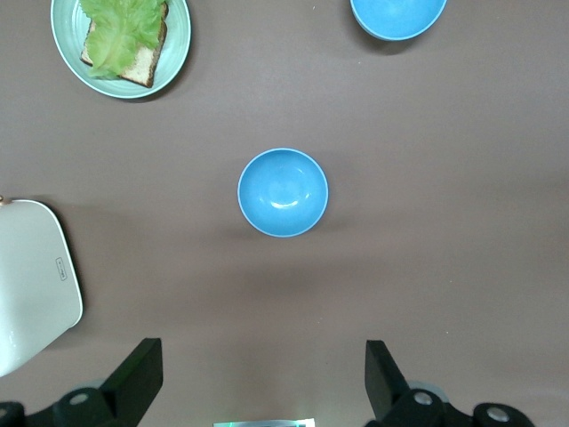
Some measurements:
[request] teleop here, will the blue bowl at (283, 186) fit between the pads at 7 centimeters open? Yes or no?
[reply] no
